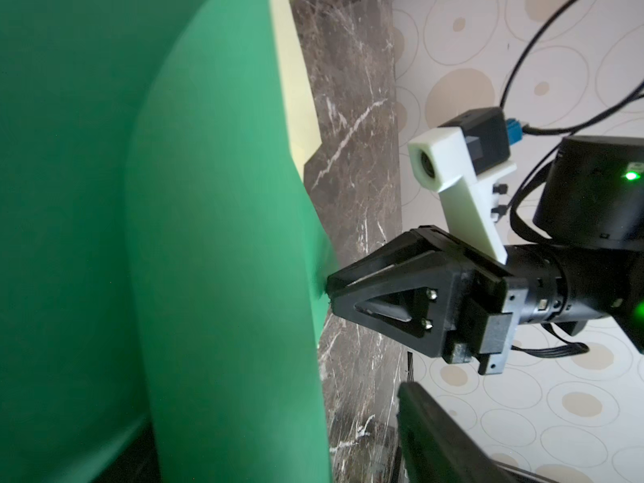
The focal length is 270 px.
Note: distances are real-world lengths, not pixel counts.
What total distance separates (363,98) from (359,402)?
30.3cm

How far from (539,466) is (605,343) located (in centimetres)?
34.5

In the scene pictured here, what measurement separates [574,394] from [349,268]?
0.662 meters

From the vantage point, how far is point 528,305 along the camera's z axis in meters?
0.180

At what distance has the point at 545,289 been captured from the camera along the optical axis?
182mm

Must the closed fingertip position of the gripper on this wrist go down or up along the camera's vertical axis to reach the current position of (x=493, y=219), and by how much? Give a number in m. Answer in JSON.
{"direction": "up", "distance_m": 0.063}

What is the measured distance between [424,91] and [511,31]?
0.134m

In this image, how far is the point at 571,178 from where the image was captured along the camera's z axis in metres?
0.185

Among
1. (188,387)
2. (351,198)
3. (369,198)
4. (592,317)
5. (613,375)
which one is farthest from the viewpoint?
(613,375)

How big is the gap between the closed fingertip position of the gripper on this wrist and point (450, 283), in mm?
116

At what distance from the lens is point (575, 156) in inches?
7.21

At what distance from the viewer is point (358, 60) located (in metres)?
0.274

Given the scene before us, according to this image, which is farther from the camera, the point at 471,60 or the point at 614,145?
the point at 471,60

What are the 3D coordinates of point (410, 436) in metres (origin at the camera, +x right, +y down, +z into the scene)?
(0.028, 0.058, 0.088)

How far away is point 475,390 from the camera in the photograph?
0.661 metres

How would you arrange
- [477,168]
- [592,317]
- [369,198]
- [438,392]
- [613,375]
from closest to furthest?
[477,168] < [592,317] < [369,198] < [613,375] < [438,392]

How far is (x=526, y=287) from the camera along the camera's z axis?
0.159 m

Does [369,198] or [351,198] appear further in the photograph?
[369,198]

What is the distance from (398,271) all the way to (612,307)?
0.129m

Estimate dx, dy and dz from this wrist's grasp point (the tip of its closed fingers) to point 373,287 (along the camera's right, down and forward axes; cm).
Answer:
(4.0, -2.2, 8.5)

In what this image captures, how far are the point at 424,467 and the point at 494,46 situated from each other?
22.01 inches

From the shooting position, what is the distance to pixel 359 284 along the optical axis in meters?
0.183

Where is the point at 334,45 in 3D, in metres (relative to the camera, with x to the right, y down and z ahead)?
(0.009, -0.147, 0.218)

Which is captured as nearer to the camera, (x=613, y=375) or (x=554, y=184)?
(x=554, y=184)

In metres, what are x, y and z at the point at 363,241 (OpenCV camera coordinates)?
(0.044, 0.000, 0.298)

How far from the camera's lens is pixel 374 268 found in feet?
0.680

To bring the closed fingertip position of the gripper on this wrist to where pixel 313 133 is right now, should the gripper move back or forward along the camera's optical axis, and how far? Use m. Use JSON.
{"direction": "forward", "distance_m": 0.091}
